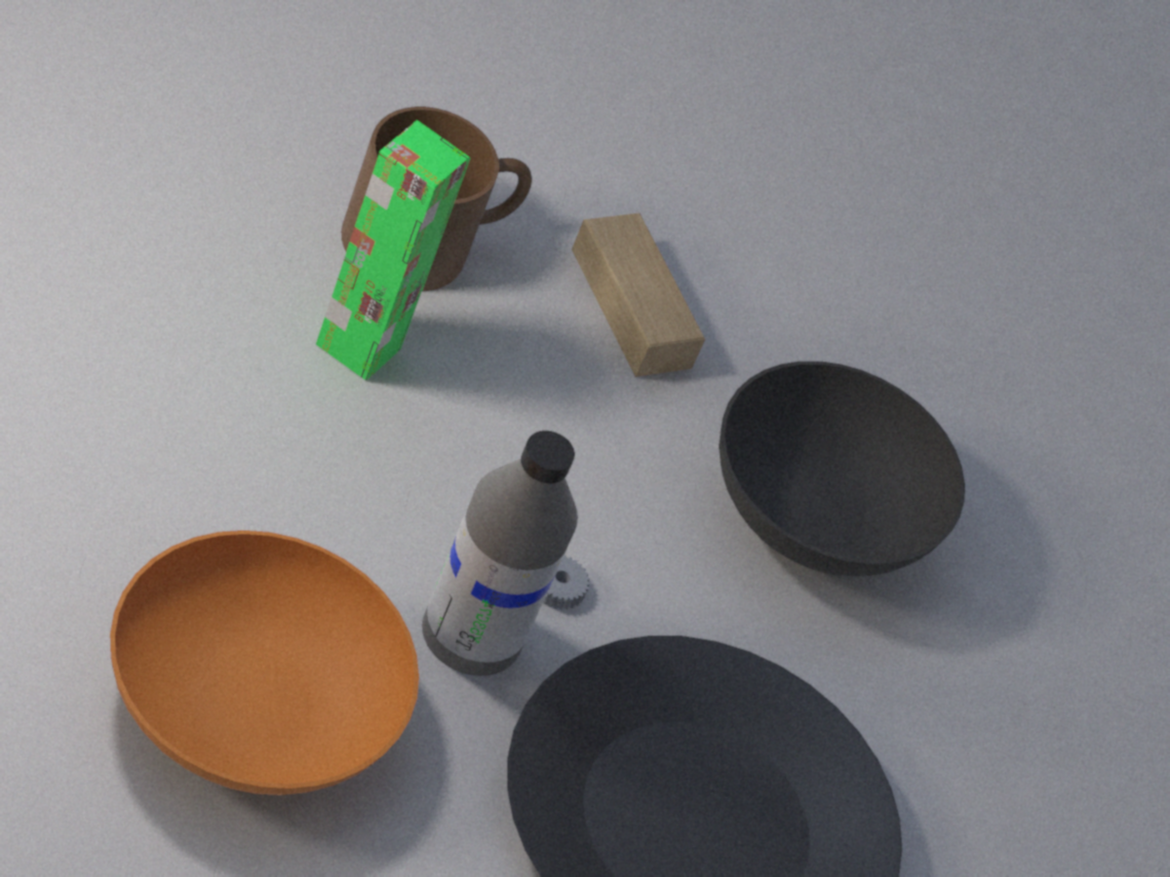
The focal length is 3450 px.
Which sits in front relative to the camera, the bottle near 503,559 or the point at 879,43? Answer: the bottle near 503,559
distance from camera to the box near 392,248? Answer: about 2.19 m
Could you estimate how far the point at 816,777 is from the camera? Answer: about 2.16 m
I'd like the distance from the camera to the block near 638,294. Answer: about 2.35 m
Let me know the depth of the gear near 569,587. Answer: about 2.20 m
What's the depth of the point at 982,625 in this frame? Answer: about 2.29 m
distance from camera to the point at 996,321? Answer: about 2.48 m
